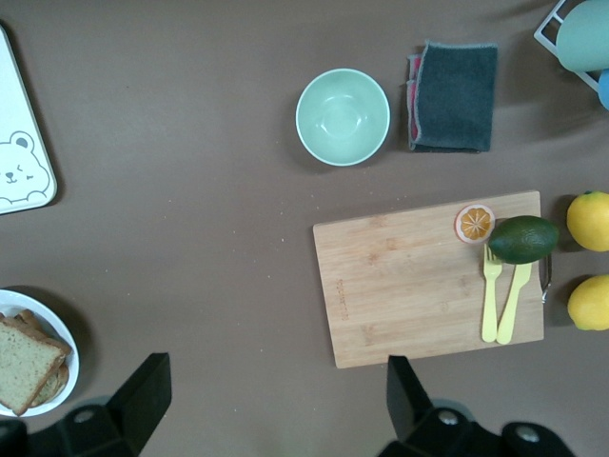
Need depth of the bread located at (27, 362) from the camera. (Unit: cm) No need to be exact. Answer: About 56 cm.
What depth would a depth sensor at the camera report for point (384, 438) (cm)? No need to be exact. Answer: About 63 cm.
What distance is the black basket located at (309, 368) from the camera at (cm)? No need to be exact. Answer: No black basket in view.
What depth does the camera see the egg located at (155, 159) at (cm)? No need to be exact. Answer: Not found.
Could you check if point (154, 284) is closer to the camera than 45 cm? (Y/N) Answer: N.
